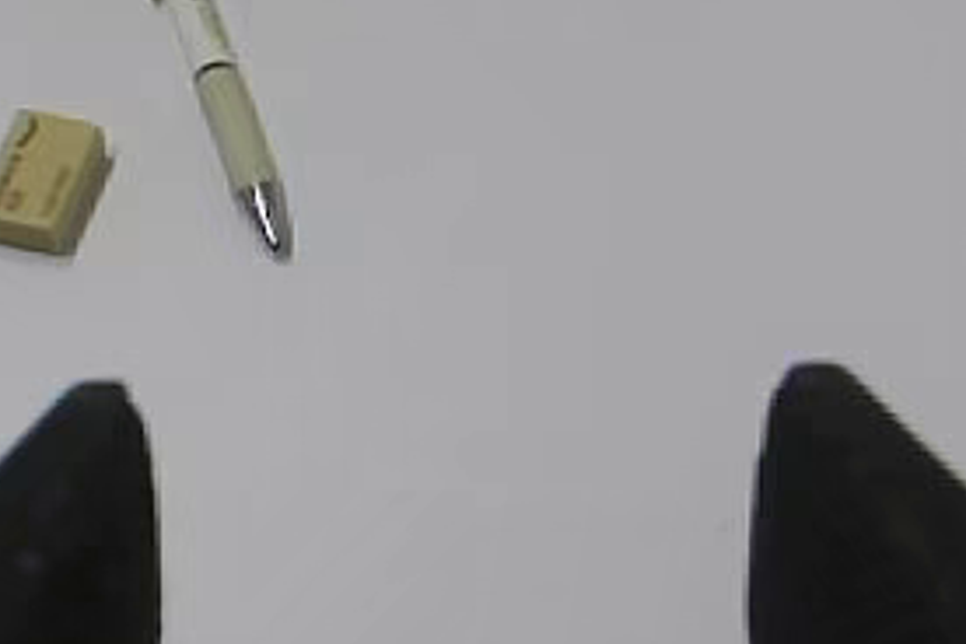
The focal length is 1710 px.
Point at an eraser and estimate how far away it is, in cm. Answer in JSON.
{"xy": [43, 183], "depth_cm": 40.0}
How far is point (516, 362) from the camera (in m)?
0.389
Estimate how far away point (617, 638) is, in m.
0.351
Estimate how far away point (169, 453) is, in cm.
37.2
